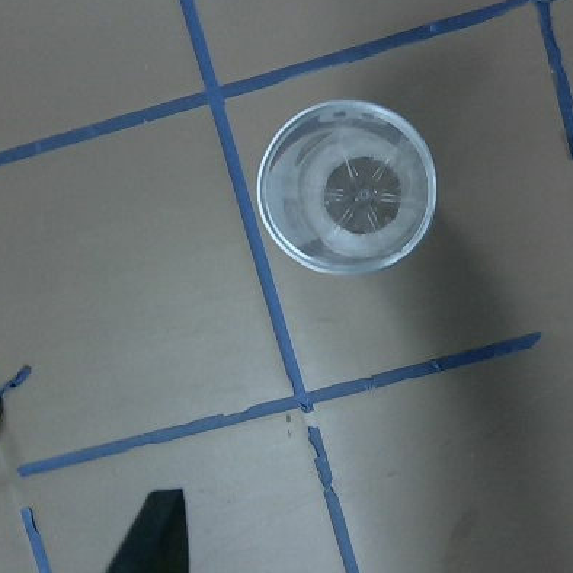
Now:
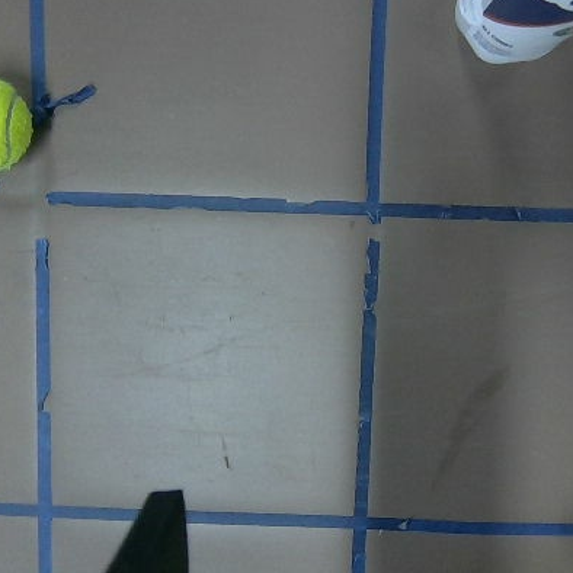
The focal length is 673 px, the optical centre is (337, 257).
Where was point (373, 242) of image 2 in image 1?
[311, 428]
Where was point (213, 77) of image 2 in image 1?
[125, 328]
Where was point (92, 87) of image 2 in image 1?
[27, 368]
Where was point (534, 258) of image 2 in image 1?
[464, 400]
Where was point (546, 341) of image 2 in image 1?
[501, 472]
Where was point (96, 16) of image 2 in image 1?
[12, 307]
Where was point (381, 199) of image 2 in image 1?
[307, 389]
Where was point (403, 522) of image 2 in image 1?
out of view
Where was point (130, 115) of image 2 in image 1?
[66, 381]
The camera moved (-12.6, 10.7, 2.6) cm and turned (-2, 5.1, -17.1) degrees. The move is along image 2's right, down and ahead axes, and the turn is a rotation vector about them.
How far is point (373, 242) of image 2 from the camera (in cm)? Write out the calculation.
Match in image 1: (311, 428)
Lens distortion: small
With the camera's turn undone = (311, 428) rotated by (2, -5.1, 17.1) degrees = (206, 381)
Disparity in x = 206 - 373 = -167 px
Pixels from centre = 206 - 337 = -131 px
Depth = (focal length * move right - pixels from centre * move ahead) / disparity = (673 * (-12.6) - (-131) * 2.6) / (-167) = (-8479.8 - (-340.6)) / (-167) = -8139.2 / (-167) = 48.7 cm
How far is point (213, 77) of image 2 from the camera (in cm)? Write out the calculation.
Match in image 1: (125, 328)
Lens distortion: small
With the camera's turn undone = (125, 328) rotated by (2, -5.1, 17.1) degrees = (50, 230)
Disparity in x = 50 - 213 = -163 px
Pixels from centre = 50 - 337 = -287 px
Depth = (focal length * move right - pixels from centre * move ahead) / disparity = (673 * (-12.6) - (-287) * 2.6) / (-163) = (-8479.8 - (-746.2)) / (-163) = -7733.6 / (-163) = 47.4 cm
